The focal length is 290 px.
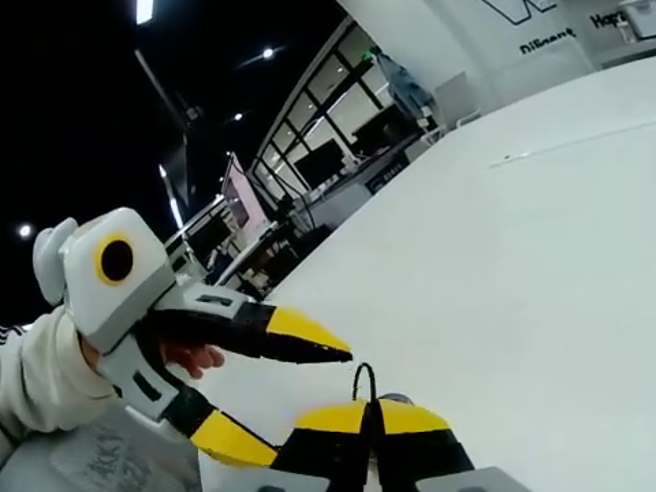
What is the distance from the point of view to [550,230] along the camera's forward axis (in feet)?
0.595

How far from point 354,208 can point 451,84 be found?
131.9cm

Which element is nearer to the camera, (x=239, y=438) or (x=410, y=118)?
(x=239, y=438)

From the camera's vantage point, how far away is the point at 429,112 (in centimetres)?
217.6

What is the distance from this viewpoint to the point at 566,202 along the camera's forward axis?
0.189 m

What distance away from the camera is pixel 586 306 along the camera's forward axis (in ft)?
0.355

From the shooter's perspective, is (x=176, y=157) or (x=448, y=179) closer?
(x=448, y=179)

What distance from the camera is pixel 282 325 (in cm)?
15.1

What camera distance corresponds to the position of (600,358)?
8.1cm

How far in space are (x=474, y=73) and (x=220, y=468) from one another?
2.522 metres

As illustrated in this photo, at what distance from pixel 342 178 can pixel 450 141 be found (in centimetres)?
189.0

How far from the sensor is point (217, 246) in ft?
12.467

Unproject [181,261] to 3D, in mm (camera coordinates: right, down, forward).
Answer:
(-3204, 291, 5713)

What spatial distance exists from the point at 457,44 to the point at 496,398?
8.160 feet

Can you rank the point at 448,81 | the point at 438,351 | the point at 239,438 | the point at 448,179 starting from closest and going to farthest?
the point at 239,438
the point at 438,351
the point at 448,179
the point at 448,81

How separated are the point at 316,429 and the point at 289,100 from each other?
15.809ft

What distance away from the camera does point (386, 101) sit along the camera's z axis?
3374 millimetres

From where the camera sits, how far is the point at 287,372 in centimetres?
29.1

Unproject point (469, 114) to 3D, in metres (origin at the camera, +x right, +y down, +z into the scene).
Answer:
(1.064, -1.057, 1.901)

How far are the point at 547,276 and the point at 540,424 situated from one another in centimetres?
10.4

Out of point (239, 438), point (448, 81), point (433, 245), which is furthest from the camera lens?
point (448, 81)

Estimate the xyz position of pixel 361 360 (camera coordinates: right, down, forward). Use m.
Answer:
(0.026, 0.094, 0.225)

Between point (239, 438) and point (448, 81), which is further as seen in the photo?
point (448, 81)
